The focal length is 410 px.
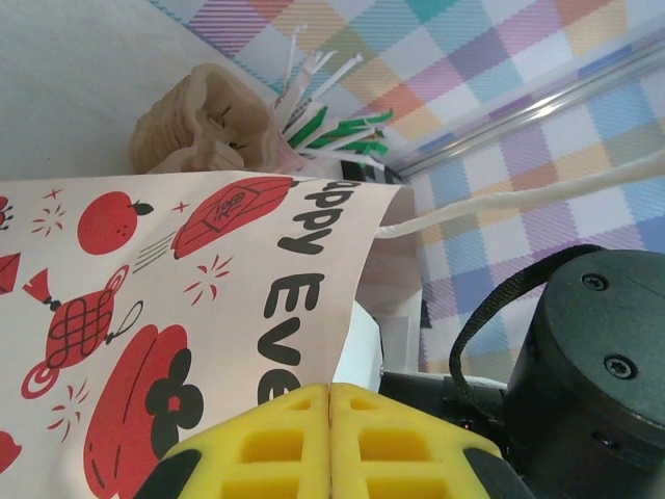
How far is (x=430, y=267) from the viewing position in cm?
95.0

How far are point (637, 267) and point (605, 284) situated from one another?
1.2 cm

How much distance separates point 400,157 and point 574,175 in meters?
0.380

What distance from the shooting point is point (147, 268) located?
0.152 metres

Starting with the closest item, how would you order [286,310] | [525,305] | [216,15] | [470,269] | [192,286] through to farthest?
[286,310], [192,286], [216,15], [525,305], [470,269]

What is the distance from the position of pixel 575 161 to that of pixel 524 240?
18.2 centimetres

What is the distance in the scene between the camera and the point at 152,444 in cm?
11.8

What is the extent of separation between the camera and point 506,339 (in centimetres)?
80.7

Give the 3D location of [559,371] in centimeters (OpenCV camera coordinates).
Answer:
(5.9, 3.0, 10.2)

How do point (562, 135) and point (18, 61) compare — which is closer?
point (18, 61)

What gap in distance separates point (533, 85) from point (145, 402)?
92.1 centimetres

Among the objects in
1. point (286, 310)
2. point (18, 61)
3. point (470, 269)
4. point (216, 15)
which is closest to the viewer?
point (286, 310)

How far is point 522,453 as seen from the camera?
5.20 inches

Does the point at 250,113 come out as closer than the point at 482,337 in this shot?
Yes

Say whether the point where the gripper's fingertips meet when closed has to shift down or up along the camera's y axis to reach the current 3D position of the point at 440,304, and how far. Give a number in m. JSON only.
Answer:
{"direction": "down", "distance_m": 0.084}

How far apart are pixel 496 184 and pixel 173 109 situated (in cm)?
73.8

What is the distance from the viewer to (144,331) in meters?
0.139

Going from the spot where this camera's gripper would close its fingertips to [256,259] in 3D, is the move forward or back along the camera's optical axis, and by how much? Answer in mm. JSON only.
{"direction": "forward", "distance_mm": 39}

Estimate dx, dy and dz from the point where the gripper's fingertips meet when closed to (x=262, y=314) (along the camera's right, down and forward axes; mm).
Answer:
(-20, -17, 27)

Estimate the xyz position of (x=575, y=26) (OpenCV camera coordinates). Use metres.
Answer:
(0.425, -0.384, 0.691)

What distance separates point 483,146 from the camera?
930 millimetres

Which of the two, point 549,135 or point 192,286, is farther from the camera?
point 549,135

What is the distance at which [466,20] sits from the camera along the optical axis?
0.660 metres

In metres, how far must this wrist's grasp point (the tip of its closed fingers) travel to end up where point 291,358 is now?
0.020

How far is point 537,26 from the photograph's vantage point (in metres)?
0.684

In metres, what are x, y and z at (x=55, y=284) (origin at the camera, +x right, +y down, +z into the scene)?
(-0.113, 0.014, 0.168)

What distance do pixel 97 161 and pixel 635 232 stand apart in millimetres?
841
